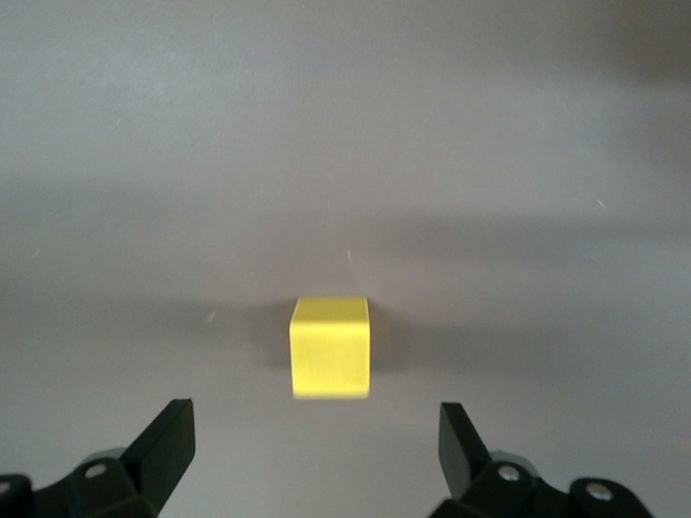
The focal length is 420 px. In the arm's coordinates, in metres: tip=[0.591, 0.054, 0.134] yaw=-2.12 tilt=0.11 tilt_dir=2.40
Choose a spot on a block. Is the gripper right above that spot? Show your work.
Block: pixel (329, 328)
Where the gripper would land: (332, 319)
Offset right in the image ≈ -0.002 m
Offset up in the image ≈ -0.003 m
Image right, in the arm's axes = (cos(yaw), sin(yaw)) = (cos(-2.12), sin(-2.12)) = (-0.522, -0.853)
Image up, in the arm's axes = (-sin(yaw), cos(yaw)) = (0.853, -0.522)
Move = offset right × image right + offset up × image up = -0.002 × (-0.522, -0.853) + (-0.003) × (0.853, -0.522) = (-0.002, 0.003) m
Target = tip + move = (0.591, 0.054) + (-0.002, 0.003) = (0.589, 0.057) m
Distance to move = √((-0.002)² + 0.003²) = 0.004 m
Lined up (within 0.02 m)? 0.004 < 0.02, so yes
